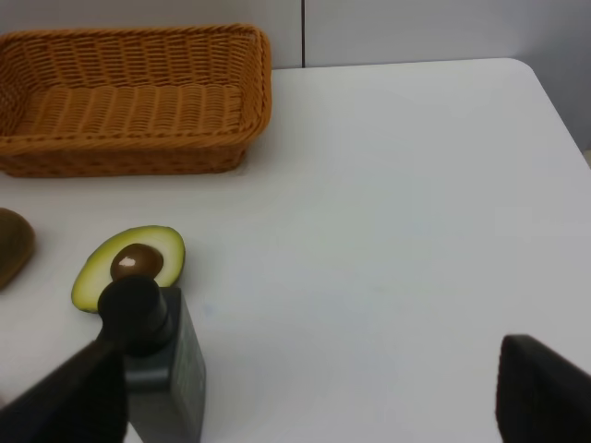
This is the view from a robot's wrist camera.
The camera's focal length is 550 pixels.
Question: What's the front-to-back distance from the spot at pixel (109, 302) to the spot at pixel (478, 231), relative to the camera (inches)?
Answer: 8.0in

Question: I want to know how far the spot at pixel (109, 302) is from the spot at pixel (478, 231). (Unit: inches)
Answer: 13.1in

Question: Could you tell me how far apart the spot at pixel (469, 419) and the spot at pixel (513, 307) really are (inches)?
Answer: 4.1in

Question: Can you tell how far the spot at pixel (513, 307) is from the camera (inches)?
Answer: 17.3in

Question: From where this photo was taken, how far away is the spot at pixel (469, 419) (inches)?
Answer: 14.9in

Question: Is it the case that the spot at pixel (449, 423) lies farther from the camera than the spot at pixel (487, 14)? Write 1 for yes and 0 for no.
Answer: 0

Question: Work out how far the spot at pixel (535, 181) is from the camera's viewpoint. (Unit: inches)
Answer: 21.2in

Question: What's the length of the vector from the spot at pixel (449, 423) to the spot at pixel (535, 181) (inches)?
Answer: 10.6in

